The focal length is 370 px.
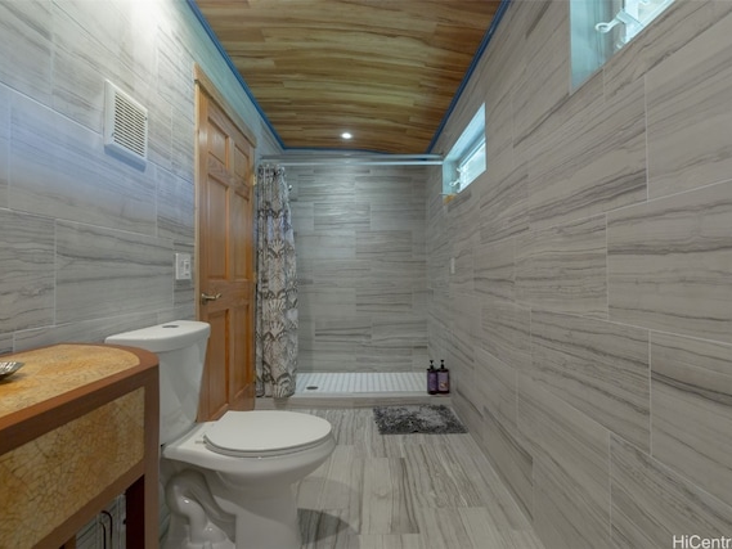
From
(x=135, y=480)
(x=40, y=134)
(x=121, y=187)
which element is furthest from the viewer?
(x=121, y=187)

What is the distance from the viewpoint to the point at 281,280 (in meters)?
2.97

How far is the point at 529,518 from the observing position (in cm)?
155

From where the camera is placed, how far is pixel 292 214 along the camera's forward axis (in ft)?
12.7

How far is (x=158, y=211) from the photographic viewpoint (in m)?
1.53

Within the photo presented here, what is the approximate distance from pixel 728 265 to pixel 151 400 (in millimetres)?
1184

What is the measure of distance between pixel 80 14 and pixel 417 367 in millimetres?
3582

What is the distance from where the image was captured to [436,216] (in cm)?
340

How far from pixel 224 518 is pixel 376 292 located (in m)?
2.68

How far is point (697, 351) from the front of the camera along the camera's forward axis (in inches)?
29.8

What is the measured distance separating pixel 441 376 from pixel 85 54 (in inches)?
109

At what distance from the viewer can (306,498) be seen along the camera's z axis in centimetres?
177

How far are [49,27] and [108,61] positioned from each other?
24cm

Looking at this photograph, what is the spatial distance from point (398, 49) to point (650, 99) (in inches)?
63.6

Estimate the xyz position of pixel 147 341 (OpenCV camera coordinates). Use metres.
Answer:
(-0.71, 0.22, 1.21)

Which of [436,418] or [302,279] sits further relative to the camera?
[302,279]

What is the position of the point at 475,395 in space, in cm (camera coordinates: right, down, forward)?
(67, 74, 228)

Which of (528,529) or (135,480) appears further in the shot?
(528,529)

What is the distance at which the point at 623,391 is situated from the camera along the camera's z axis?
3.19 feet

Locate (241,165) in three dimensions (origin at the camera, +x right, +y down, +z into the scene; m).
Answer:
(-0.88, -0.77, 2.63)

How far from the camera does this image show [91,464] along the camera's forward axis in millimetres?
634

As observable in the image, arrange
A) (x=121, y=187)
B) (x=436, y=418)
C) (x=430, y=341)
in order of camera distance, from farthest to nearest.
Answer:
(x=430, y=341), (x=436, y=418), (x=121, y=187)

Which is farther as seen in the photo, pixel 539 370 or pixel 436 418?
pixel 436 418
